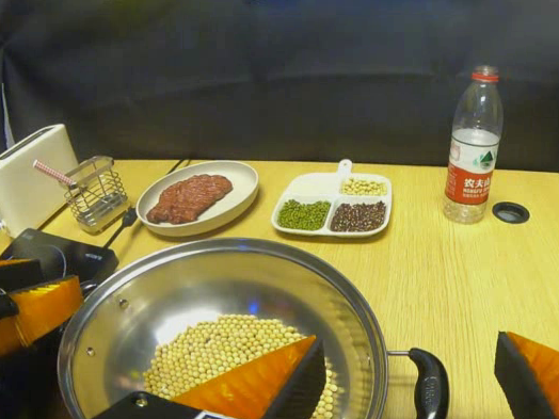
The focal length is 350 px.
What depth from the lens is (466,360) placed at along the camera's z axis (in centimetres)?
23.4

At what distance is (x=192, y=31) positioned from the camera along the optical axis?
0.589 metres

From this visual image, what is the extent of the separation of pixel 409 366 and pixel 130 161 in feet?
2.711

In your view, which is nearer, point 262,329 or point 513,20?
point 262,329

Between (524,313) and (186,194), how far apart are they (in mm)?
512

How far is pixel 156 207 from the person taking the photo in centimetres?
54.9

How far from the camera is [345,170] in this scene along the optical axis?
55.9cm

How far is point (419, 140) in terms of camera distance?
538 mm

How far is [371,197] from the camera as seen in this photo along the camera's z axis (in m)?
0.475

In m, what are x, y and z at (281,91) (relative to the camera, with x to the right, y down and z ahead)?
(-0.009, -0.239, 0.591)

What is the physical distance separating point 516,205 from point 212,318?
1.419 ft

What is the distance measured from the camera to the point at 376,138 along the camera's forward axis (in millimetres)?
569

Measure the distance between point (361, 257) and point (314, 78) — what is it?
0.360 meters

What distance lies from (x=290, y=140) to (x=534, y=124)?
442 millimetres

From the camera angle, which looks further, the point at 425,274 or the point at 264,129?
the point at 264,129

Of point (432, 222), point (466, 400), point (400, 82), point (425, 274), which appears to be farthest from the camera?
point (400, 82)

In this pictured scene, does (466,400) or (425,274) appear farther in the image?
(425,274)

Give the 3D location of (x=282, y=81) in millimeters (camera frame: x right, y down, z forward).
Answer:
(-9, -255, 580)

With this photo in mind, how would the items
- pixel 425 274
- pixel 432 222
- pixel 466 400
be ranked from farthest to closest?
pixel 432 222
pixel 425 274
pixel 466 400

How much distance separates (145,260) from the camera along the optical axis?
0.335 m

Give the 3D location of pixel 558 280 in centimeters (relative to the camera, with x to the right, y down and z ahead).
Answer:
(29.0, 9.4, 27.0)

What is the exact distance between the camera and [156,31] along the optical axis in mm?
611

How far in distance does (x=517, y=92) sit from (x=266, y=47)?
0.441m
